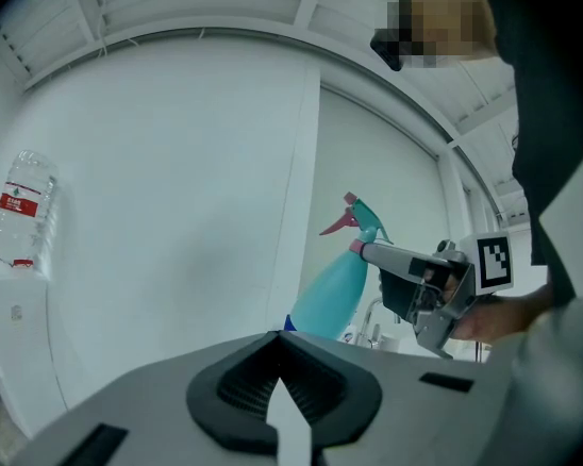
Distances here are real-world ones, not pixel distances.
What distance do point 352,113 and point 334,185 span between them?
0.753 metres

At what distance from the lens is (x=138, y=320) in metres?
0.331

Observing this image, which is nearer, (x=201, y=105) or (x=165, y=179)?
(x=165, y=179)

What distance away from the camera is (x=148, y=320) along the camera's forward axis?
34.3cm

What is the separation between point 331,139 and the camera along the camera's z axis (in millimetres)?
929

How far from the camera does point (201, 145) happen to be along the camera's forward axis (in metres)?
0.516

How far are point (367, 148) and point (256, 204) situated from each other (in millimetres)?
948

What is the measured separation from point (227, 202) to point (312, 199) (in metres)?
0.430

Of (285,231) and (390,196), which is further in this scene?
(390,196)

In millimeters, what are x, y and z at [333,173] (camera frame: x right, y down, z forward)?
(235, -328, 869)

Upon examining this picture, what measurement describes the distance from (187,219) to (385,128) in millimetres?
1598

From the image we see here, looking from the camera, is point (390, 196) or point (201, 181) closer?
point (201, 181)

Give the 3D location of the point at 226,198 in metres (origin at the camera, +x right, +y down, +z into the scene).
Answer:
(-0.215, -0.118, 0.503)

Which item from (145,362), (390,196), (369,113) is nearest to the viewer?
(145,362)

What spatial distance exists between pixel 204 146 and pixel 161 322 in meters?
0.638

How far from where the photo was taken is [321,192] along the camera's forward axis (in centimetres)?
81.8

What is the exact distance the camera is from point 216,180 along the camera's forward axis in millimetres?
506

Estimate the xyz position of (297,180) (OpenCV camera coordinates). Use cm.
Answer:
(2.4, -19.8, 59.5)

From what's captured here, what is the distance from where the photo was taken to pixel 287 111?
2.200 feet

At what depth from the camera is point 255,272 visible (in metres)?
0.483

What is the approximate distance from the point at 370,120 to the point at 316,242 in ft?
3.824

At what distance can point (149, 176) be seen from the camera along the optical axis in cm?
43.5

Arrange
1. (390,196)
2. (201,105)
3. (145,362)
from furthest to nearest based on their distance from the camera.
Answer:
1. (390,196)
2. (201,105)
3. (145,362)
